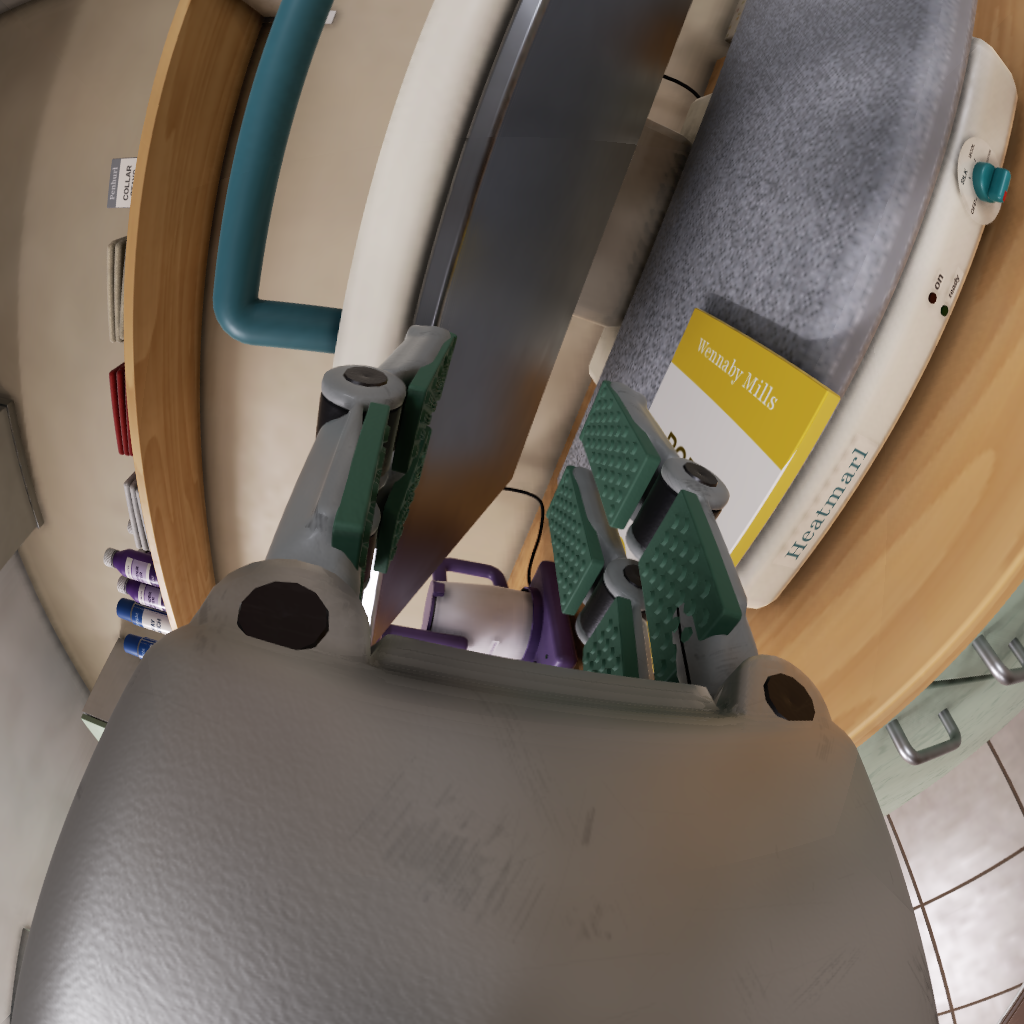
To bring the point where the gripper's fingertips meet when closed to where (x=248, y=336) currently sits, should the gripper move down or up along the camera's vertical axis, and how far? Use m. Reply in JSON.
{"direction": "up", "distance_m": 0.064}

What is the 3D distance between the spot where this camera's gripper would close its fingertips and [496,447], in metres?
0.238

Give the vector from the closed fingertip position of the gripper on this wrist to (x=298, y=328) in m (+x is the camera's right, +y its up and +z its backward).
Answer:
(-0.092, 0.067, -0.057)

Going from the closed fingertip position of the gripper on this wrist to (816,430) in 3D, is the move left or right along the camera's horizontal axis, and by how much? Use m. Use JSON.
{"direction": "right", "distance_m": 0.129}

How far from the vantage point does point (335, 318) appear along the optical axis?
191 millimetres

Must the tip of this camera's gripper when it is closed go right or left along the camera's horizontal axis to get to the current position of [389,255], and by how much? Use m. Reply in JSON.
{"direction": "left", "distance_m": 0.044}

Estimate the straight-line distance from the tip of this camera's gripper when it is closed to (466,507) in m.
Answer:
0.234

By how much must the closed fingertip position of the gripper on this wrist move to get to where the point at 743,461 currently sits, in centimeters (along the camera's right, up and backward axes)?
(11.1, 1.0, -7.9)

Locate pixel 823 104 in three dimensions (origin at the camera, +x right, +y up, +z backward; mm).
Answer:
(177, 231, -157)

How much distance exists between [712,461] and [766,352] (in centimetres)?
6.3

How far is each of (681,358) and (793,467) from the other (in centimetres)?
12.8

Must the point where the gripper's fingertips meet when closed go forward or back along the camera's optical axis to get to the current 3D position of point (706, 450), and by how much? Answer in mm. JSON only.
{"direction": "forward", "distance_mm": 111}

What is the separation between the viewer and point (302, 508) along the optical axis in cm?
5.7

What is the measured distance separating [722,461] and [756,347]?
0.201ft

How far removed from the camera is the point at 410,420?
91 mm

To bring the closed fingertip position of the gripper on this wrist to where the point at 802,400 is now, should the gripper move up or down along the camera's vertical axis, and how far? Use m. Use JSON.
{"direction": "up", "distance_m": 0.033}

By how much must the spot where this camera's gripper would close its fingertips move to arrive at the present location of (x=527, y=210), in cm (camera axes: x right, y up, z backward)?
(0.9, 12.5, -6.2)

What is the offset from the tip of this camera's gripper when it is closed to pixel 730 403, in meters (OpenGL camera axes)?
(0.114, 0.042, -0.096)

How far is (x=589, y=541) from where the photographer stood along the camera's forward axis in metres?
0.118

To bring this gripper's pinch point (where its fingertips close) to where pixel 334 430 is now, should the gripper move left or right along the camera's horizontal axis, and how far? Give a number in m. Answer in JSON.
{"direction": "left", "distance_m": 0.027}
